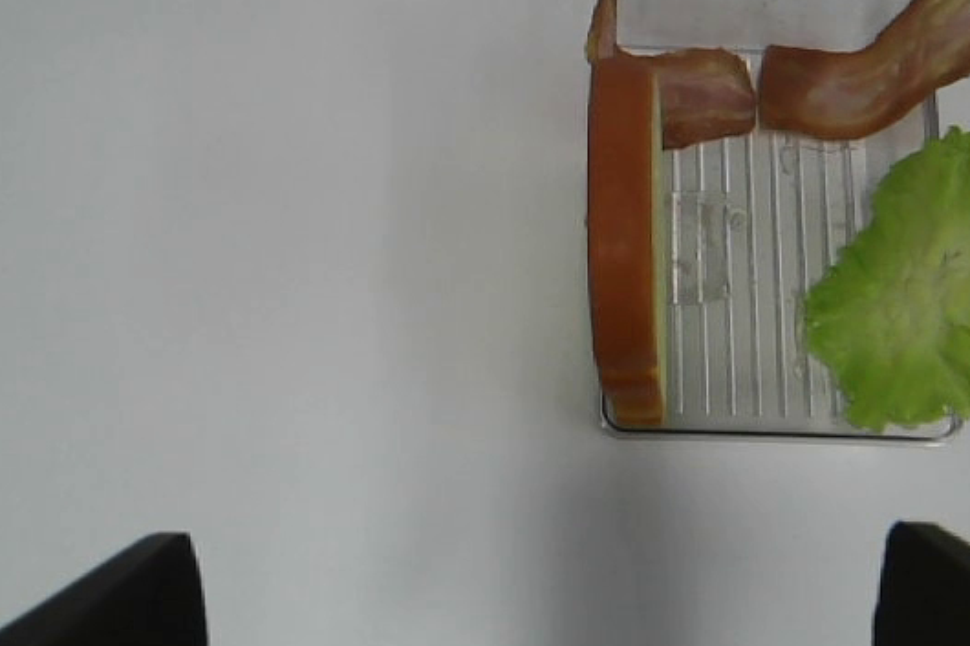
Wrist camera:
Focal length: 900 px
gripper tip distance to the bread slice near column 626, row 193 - 15.6 cm
